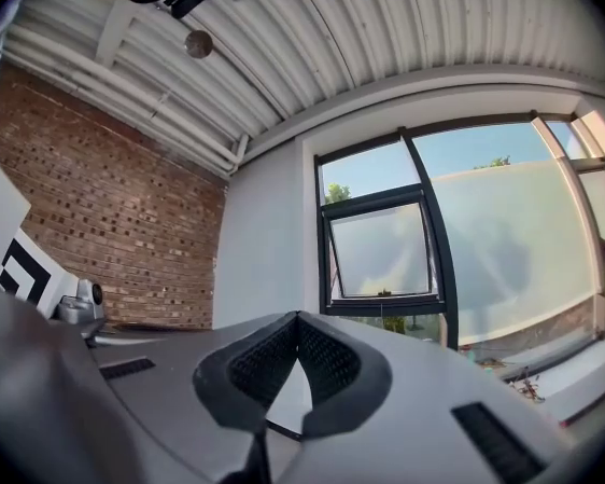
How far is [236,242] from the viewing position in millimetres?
1573

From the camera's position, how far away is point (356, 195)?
143.3 cm

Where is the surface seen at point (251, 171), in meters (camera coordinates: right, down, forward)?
(-0.594, -0.810, 1.744)

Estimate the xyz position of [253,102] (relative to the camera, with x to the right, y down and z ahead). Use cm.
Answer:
(-48.0, -136.1, 125.3)

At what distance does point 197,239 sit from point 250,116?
1.42m

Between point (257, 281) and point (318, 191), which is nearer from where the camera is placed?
point (257, 281)

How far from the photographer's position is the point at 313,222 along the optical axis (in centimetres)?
136.2

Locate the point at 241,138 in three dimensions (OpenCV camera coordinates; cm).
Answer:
(-71.0, -120.1, 162.5)

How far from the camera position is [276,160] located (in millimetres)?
1569

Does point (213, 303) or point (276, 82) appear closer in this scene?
point (276, 82)

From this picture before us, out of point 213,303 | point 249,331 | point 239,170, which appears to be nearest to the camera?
point 249,331

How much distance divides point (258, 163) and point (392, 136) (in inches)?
56.87

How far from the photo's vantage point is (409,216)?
3.916ft

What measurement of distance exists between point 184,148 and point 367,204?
183.4 cm

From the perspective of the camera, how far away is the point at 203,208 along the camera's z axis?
1607 mm

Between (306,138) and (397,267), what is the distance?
1.46 meters

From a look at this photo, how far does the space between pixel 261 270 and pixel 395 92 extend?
187.7 cm

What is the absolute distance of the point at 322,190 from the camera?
5.116 feet

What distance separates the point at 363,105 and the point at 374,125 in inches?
8.27

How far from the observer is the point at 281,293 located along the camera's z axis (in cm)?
115.5

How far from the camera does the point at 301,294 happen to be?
1.07 meters

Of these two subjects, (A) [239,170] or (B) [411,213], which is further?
(A) [239,170]

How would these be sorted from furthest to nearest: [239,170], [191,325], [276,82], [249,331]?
[239,170]
[191,325]
[276,82]
[249,331]
